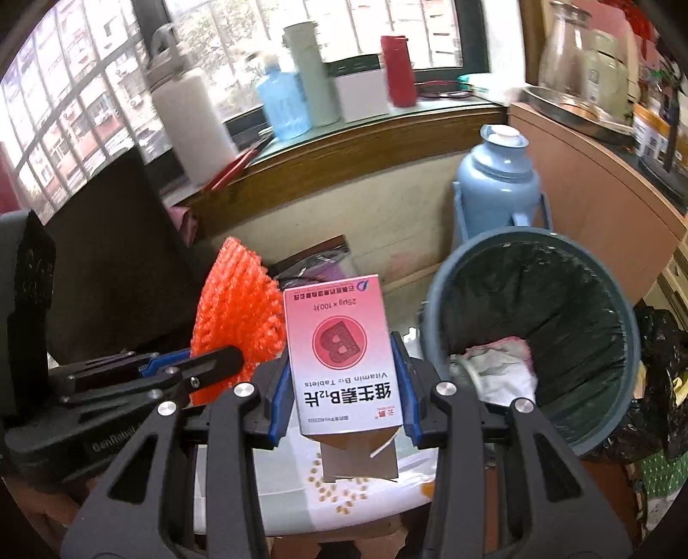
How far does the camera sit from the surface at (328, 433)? about 8 cm
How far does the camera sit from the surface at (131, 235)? about 30 cm
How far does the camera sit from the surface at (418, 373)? about 9 cm
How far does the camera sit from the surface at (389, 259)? about 64 cm
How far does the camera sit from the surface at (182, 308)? about 39 cm
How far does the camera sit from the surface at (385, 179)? about 48 cm
